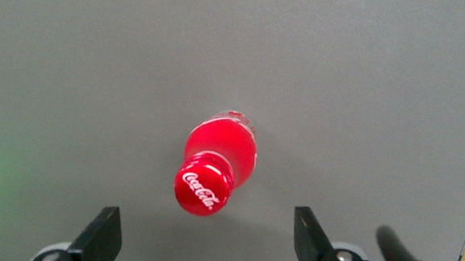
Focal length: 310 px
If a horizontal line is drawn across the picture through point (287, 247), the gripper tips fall above it.
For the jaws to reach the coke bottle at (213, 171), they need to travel 0.006 meters to the right, 0.029 meters up and 0.021 meters back.
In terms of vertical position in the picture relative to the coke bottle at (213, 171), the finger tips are further down.
